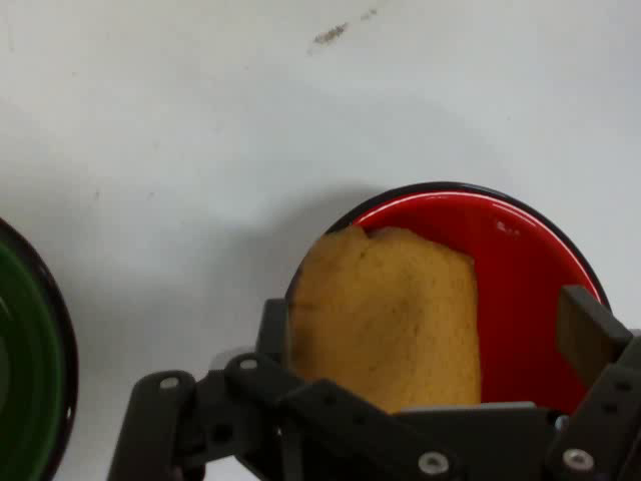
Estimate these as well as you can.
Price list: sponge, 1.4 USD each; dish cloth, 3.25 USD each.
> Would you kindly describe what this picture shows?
A dark robotic gripper is positioned over a red bowl containing a brownish-yellow object, with part of a green dish visible at the left on a white surface.
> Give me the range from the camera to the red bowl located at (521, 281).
27.1 centimeters
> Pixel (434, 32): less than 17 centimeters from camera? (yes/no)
No
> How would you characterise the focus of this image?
Slightly soft, but generally clear.
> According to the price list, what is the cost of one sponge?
One sponge costs 1.4 USD.
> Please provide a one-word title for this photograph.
Gripper
